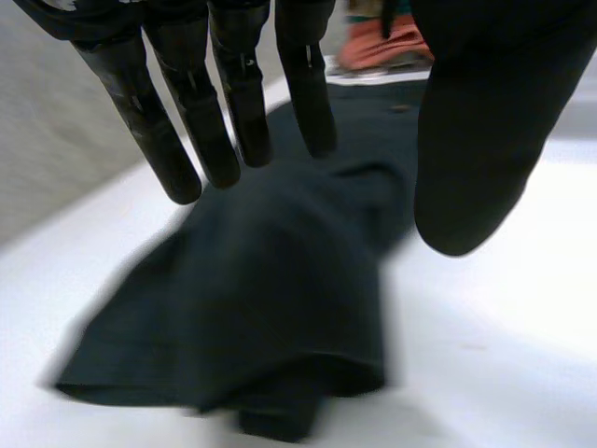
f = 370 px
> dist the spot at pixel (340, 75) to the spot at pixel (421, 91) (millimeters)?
230 millimetres
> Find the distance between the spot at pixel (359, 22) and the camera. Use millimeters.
638 millimetres
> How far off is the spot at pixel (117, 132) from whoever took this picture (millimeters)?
700 millimetres
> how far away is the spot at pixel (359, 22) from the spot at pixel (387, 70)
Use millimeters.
101 millimetres
